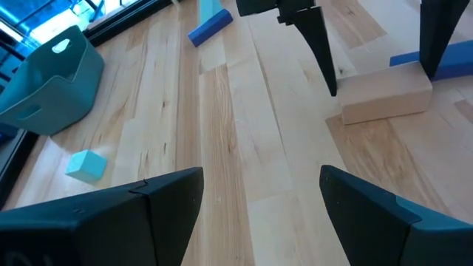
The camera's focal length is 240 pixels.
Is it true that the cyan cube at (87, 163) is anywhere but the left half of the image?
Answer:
no
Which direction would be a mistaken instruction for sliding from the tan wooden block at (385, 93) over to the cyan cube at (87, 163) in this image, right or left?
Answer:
right
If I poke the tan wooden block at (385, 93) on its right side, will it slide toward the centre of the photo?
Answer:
yes
